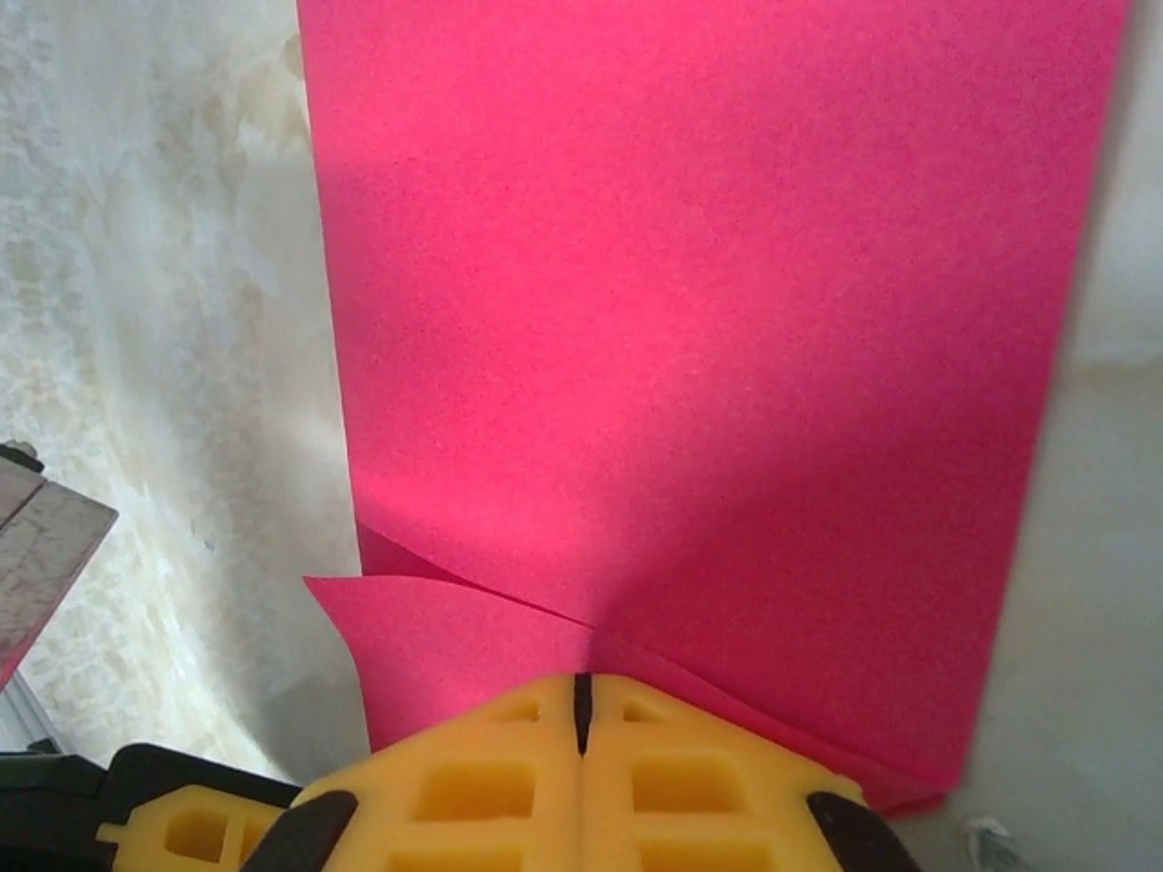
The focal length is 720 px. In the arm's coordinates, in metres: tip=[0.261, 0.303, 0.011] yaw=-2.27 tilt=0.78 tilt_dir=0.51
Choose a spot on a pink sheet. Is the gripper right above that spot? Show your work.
Pink sheet: pixel (700, 280)
Where the gripper would land: (601, 704)
Error right in the image ≈ 0.014 m
Error up in the image ≈ 0.055 m
Image right, in the arm's axes = (cos(yaw), sin(yaw)) = (cos(-2.27), sin(-2.27)) = (-0.644, -0.765)
Image up, in the arm's axes = (-sin(yaw), cos(yaw)) = (0.765, -0.644)
Move = error right · image right + error up · image up = 0.014 · (-0.644, -0.765) + 0.055 · (0.765, -0.644) = (0.033, -0.046) m
Goal = tip + move = (0.261, 0.303) + (0.033, -0.046) = (0.294, 0.257) m
Distance to move = √(0.033² + (-0.046)²) = 0.057 m
Lined up (within 0.02 m)? 0.057 ≥ 0.02, so no
